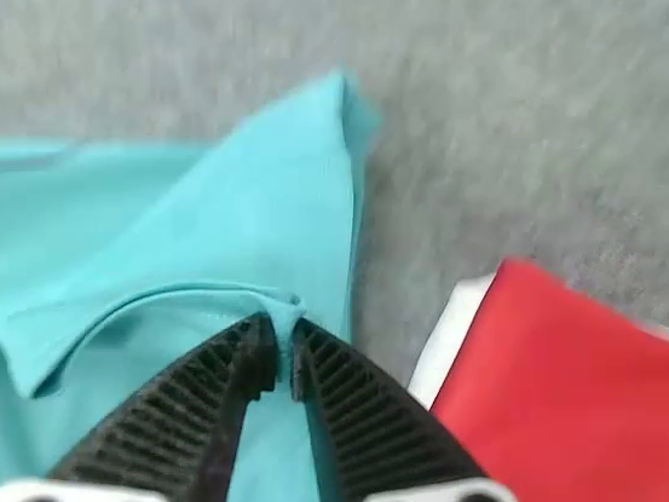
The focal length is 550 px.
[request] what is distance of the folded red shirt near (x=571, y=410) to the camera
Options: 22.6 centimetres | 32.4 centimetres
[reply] 22.6 centimetres
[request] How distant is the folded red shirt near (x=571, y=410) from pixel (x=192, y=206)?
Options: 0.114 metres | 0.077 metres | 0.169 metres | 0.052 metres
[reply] 0.169 metres
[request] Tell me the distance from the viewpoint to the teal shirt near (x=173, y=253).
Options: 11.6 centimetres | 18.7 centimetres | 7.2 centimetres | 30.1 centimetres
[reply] 18.7 centimetres
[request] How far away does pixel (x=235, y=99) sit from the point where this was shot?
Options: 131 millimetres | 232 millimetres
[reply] 232 millimetres
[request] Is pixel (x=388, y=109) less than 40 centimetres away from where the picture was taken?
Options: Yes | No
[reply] Yes
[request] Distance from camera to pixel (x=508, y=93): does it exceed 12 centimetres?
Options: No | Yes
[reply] Yes
